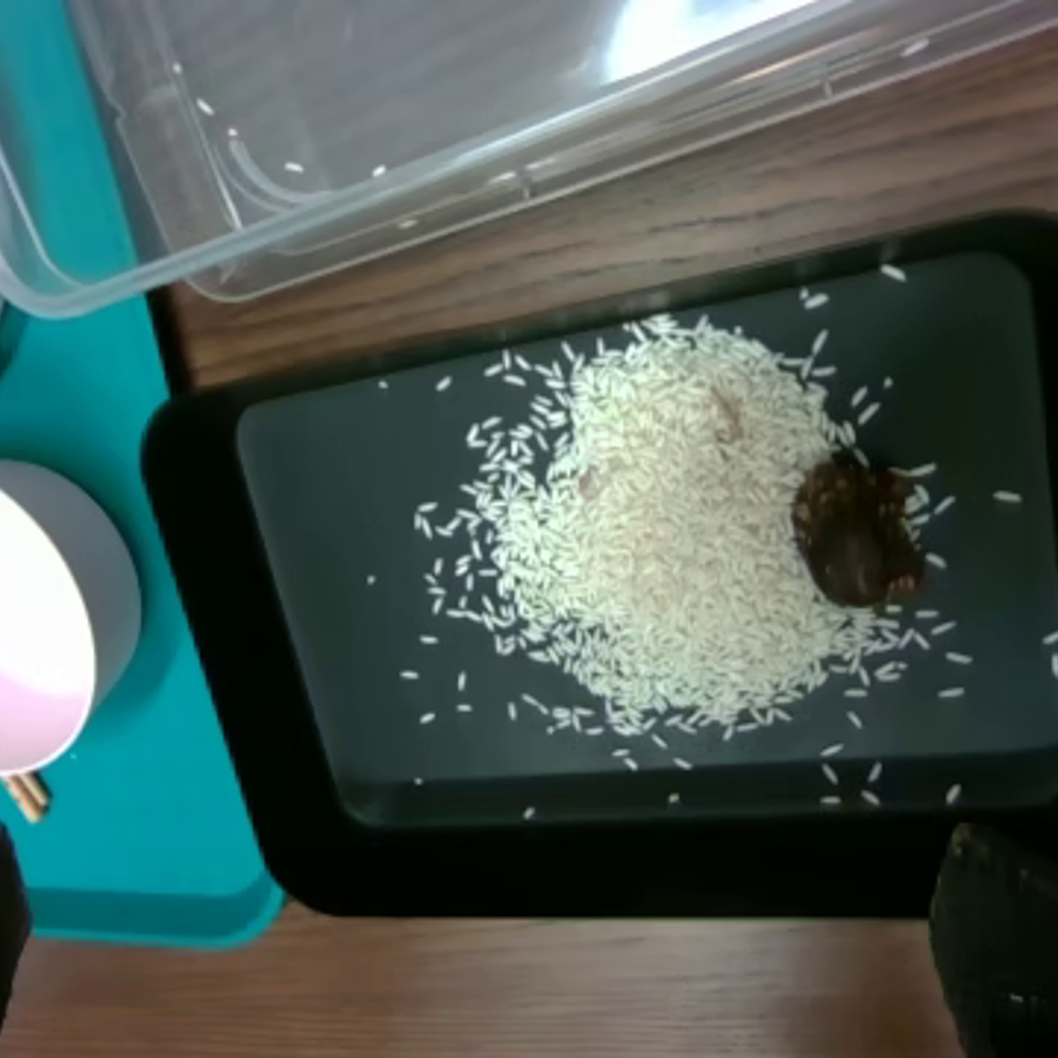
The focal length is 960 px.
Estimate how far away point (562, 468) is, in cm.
30.0
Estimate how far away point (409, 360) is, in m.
0.306
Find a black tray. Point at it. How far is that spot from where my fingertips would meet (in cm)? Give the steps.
Where the fingertips would meet: pixel (471, 875), depth ≈ 9.5 cm
Black tray: pixel (295, 459), depth ≈ 32.9 cm
Ahead = object depth − fingertip depth = 32.9 − 9.5 = 23.4 cm
Right of the fingertips ≈ -6.1 cm
Down from the fingertips ≈ -5.7 cm
Distance = √(ahead² + right² + down²) = √(23.4² + (-6.1)² + (-5.7)²) = 24.8 cm
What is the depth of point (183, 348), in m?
0.333
